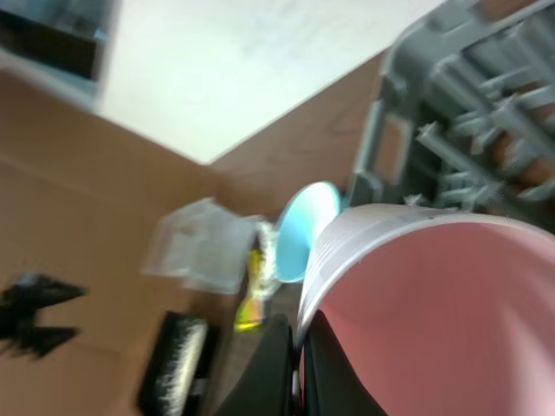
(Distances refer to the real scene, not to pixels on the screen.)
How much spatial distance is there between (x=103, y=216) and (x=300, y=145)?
701 mm

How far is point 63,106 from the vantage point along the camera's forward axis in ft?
3.481

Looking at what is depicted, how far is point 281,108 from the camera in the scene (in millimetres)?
763

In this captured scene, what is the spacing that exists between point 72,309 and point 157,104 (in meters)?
0.597

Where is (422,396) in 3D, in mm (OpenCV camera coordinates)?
(48, 63, 123)

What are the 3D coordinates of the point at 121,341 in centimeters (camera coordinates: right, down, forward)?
(-44.4, 38.2, 108.5)

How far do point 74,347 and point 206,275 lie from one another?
662 mm

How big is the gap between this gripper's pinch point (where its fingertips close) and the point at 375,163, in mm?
220

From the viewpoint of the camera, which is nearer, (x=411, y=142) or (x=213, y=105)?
(x=411, y=142)

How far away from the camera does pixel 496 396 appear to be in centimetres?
10.8

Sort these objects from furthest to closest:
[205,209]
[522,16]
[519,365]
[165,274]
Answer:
[165,274], [205,209], [522,16], [519,365]

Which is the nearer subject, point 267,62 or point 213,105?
point 267,62

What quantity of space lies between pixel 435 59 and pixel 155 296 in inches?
41.00

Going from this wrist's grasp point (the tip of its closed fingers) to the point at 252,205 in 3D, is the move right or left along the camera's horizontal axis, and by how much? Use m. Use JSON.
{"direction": "left", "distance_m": 0.051}

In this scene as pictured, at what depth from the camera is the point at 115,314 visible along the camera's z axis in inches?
42.53

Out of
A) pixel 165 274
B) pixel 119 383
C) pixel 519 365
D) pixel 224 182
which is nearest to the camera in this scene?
pixel 519 365

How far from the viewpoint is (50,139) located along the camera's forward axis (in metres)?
1.039

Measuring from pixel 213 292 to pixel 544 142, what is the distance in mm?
602

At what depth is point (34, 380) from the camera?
978mm

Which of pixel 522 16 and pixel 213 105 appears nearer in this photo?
pixel 522 16

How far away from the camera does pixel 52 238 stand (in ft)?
3.344

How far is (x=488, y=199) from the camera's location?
187 mm

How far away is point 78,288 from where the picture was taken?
2.137 ft

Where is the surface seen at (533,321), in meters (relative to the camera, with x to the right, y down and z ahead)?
(0.072, 0.032, 0.102)

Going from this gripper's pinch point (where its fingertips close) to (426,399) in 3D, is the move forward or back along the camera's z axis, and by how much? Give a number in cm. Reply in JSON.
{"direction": "forward", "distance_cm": 2.7}

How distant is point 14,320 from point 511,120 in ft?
2.307

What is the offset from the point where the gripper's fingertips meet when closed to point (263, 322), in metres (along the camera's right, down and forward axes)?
(-0.022, 0.120, 0.412)
